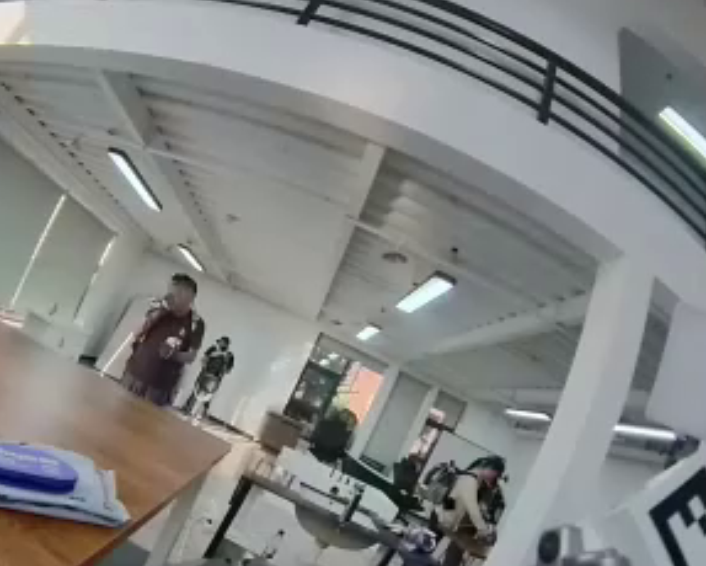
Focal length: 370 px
> Locate any pack with one point. Return JSON.
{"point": [15, 471]}
> i need the depth for pixel (1, 65)
(Unit: feet) Return JSON.
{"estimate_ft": 8}
